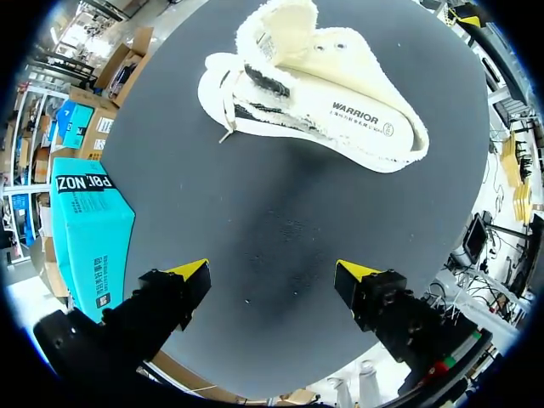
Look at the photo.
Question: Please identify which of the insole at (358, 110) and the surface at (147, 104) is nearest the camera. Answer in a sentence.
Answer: Of the insole at (358, 110) and the surface at (147, 104), the shallower in depth is the insole at (358, 110).

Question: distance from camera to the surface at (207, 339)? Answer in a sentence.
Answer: The z-distance from the camera to the surface at (207, 339) is 9.7 inches.

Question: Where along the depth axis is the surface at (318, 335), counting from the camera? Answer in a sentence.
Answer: The depth of the surface at (318, 335) is 8.2 inches.

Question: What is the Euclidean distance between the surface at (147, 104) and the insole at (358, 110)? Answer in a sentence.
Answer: The distance from the surface at (147, 104) to the insole at (358, 110) is 13.5 inches.

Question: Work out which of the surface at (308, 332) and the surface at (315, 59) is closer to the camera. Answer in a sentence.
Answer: Comparing the surface at (308, 332) and the surface at (315, 59), the smaller distance from the camera belongs to the surface at (315, 59).

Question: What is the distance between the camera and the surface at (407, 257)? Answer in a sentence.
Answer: The surface at (407, 257) is at a depth of 7.1 inches.

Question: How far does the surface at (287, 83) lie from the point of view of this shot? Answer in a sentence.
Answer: The photo places the surface at (287, 83) at a depth of 3.0 inches.

